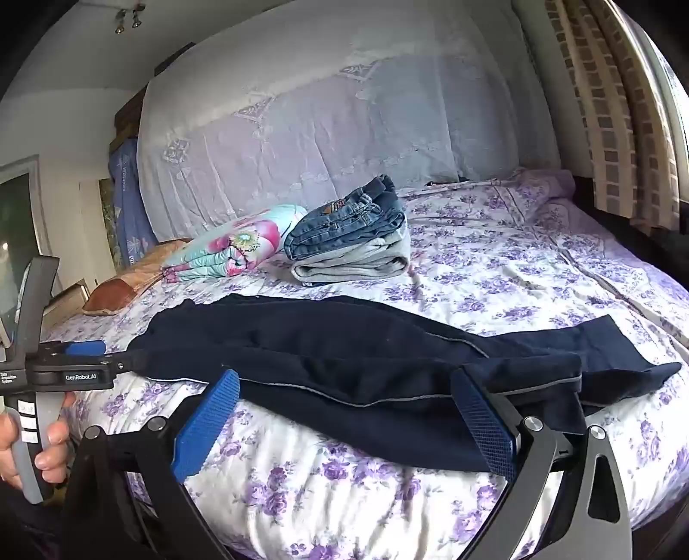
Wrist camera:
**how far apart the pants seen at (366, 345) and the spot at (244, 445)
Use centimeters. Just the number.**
16.3

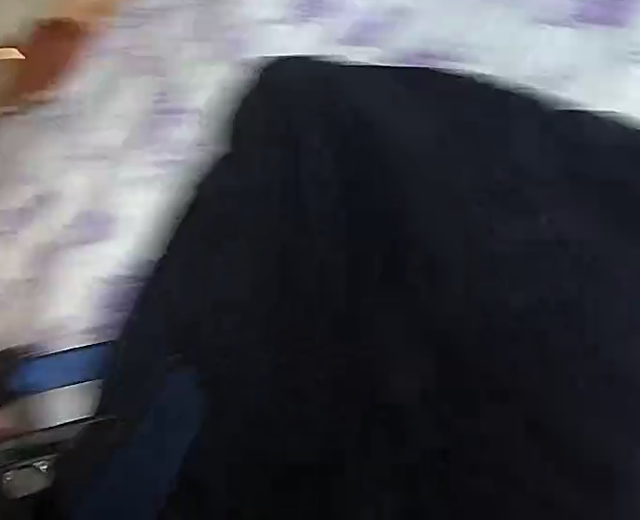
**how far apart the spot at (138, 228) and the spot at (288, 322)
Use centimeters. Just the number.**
23.5

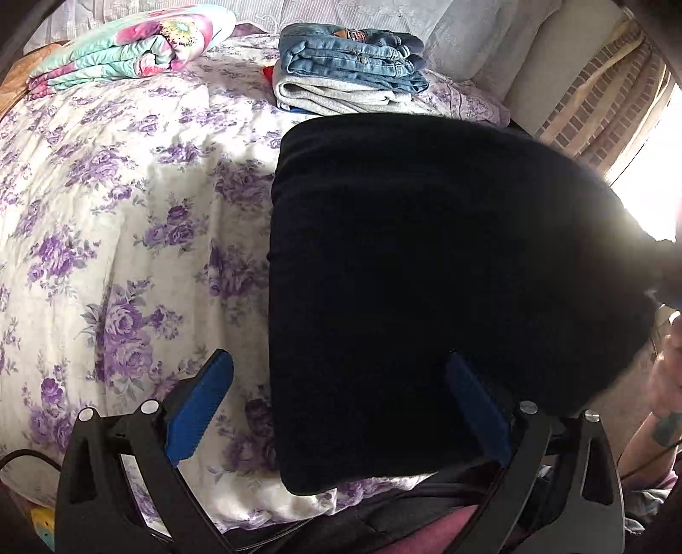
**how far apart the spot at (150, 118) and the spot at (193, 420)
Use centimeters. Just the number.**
31.5

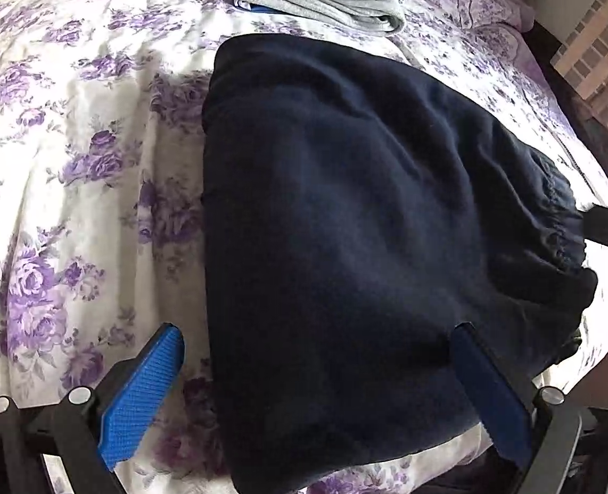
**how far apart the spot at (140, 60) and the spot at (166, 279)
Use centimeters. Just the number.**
18.6

